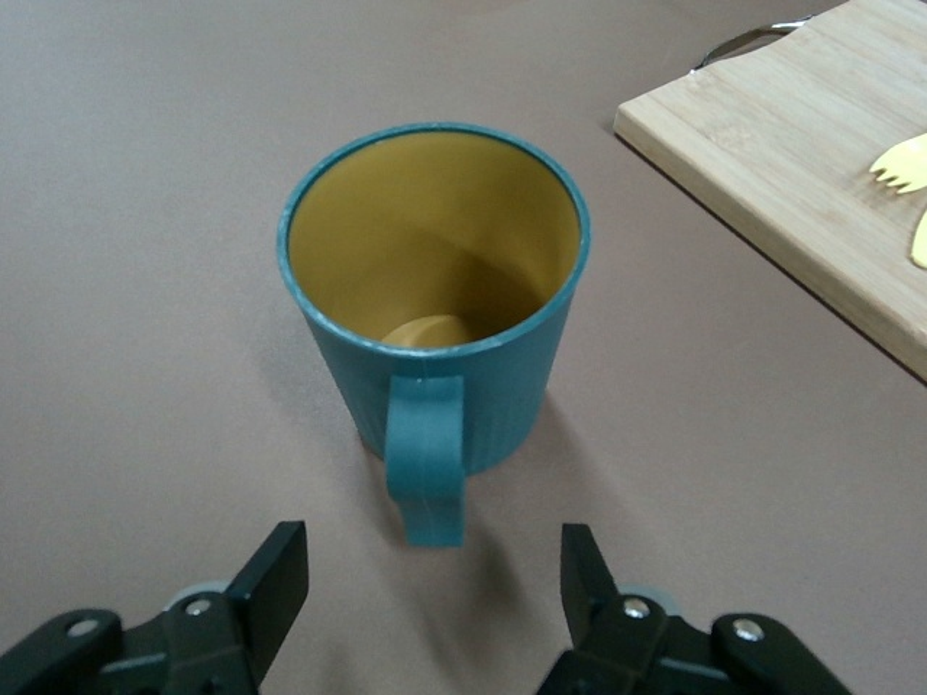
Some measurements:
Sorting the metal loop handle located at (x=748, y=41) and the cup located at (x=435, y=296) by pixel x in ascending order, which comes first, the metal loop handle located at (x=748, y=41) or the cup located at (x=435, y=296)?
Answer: the cup
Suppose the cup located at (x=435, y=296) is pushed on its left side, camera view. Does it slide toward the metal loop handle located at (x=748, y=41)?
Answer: yes
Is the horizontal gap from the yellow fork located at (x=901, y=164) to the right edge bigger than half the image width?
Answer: no
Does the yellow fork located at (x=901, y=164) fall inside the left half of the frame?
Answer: no
